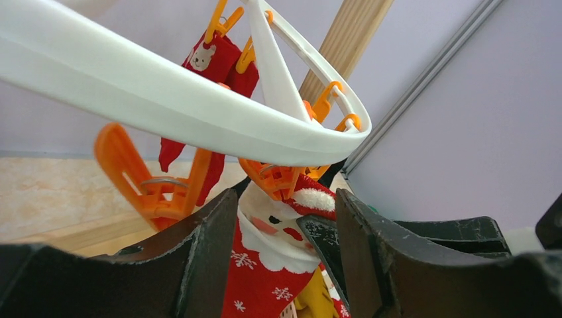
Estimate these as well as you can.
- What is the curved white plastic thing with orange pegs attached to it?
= It looks like a hanging clothes dryer with clips.
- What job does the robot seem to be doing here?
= It seems to be hanging socks on a drying rack or taking them off it.
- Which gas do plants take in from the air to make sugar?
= Carbon dioxide
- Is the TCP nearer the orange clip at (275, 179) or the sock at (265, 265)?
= orange clip
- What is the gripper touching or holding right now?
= A red and white patterned sock
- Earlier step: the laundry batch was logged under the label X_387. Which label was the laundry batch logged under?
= The laundry batch was logged under the label X_387.
